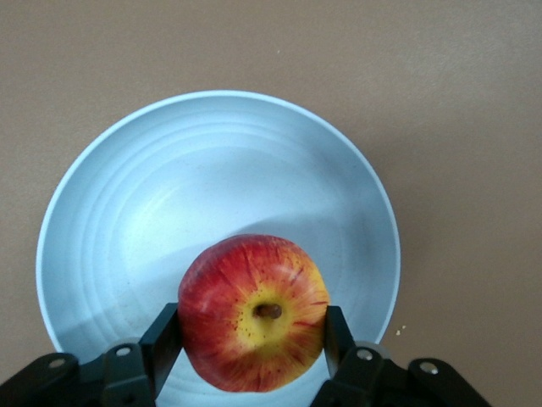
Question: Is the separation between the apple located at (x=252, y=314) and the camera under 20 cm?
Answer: Yes.

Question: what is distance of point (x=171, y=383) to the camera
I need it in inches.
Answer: It's about 7.8 in away.

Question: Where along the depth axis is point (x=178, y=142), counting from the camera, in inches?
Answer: The camera is 7.2 in from point (x=178, y=142).

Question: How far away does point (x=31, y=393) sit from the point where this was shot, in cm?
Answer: 9.0 cm, roughly.

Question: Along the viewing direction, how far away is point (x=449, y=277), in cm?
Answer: Its depth is about 22.8 cm.

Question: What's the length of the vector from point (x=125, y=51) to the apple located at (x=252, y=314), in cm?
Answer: Just about 16.0 cm.

